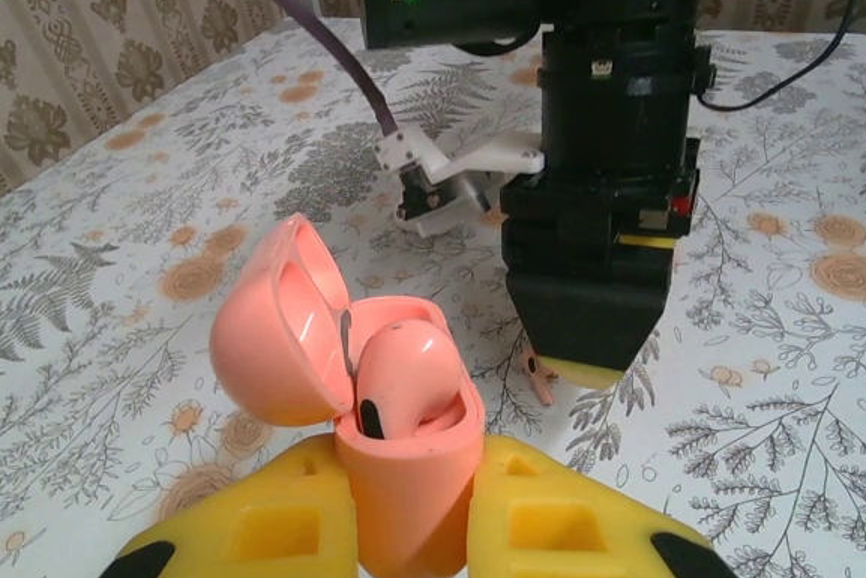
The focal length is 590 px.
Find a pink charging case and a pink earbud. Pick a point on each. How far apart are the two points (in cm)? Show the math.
Pink charging case: pixel (281, 358), depth ≈ 6.9 cm
Pink earbud: pixel (411, 373), depth ≈ 8.1 cm
Gap across the image ≈ 1.6 cm
Depth gap = 8.1 − 6.9 = 1.2 cm
Distance = √(gap across the image² + depth gap²) = √(1.6² + 1.2²) = 2.0 cm
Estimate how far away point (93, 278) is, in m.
0.42
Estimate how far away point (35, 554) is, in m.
0.27
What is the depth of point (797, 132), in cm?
42.9
